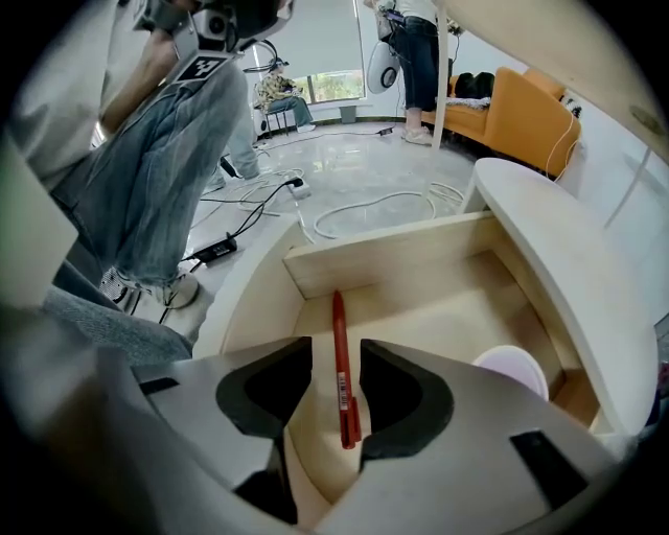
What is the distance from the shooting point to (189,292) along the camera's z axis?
294mm

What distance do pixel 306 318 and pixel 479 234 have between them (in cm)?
22.0

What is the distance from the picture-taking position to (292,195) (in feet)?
1.767

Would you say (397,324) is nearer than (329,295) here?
Yes

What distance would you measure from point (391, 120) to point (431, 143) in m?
1.882

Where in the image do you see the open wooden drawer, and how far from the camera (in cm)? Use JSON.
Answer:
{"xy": [388, 252], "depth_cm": 13.9}

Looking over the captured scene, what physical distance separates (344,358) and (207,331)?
0.105 m

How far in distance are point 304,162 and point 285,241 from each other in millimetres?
897

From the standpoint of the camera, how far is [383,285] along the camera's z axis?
0.174 meters

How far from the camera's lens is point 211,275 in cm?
34.4

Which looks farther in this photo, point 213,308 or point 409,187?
point 409,187

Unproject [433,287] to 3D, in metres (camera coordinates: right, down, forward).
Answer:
(0.111, 0.029, 0.164)

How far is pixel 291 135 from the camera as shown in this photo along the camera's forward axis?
1.860 m

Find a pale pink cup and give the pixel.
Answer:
[513, 368]

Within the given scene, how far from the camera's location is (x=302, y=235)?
0.137 metres

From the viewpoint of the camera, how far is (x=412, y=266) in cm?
16.2

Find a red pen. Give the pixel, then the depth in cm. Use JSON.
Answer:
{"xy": [339, 313], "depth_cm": 15.4}

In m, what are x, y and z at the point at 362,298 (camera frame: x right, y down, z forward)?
(0.028, 0.039, 0.169)

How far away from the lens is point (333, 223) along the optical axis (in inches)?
16.05

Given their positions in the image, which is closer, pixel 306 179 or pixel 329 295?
pixel 329 295
